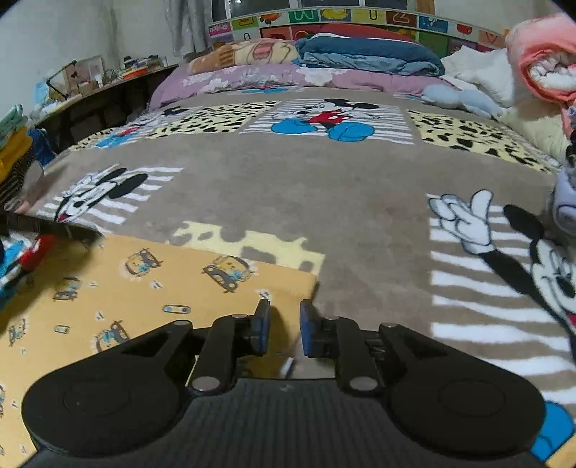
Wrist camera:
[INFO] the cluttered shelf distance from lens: 129.7 cm.
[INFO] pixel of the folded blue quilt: 370,54
